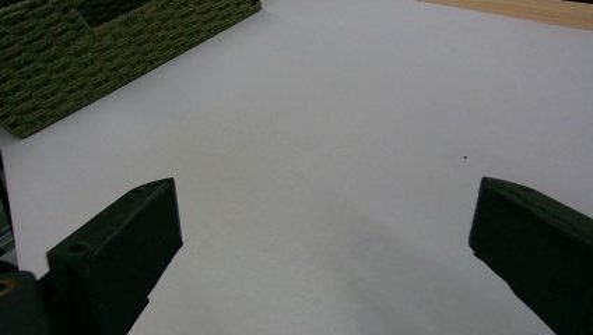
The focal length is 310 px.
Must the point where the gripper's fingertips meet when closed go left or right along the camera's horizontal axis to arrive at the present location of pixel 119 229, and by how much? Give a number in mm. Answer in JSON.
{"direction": "left", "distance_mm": 46}

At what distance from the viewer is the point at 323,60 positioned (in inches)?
13.43

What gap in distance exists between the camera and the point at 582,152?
0.20 metres

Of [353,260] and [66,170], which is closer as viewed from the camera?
[353,260]

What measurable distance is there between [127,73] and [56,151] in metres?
0.13

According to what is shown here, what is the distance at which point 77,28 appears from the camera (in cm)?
34.3

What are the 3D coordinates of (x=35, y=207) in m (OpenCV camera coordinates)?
(-0.240, 0.037, 0.278)

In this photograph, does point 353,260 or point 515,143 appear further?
point 515,143

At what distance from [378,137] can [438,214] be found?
0.263 feet

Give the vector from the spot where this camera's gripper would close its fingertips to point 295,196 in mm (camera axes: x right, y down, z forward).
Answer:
(-9, 15, 114)

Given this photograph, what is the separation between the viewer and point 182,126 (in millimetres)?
314

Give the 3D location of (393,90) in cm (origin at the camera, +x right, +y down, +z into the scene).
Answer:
(9.1, -7.2, 28.3)

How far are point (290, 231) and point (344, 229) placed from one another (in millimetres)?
37

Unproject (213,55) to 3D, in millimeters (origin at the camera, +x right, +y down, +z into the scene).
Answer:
(-111, -150, 406)

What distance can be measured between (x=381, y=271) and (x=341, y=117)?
14.2 cm

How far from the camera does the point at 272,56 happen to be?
0.37 metres

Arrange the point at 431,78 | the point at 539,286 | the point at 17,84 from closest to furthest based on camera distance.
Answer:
the point at 539,286 → the point at 431,78 → the point at 17,84

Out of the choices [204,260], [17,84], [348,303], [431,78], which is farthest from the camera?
[17,84]

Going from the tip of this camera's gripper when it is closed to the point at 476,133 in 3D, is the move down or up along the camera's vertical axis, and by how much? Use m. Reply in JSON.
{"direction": "up", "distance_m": 0.032}

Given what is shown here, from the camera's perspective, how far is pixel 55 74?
0.35 m

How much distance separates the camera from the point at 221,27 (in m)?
0.44

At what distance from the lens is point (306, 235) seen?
8.00 inches

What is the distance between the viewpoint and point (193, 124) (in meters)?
0.31

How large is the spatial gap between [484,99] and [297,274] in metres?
0.21

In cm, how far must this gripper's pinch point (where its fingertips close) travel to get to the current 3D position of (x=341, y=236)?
9.6

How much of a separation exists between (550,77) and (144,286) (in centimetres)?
32.5

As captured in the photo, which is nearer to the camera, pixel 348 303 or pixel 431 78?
pixel 348 303
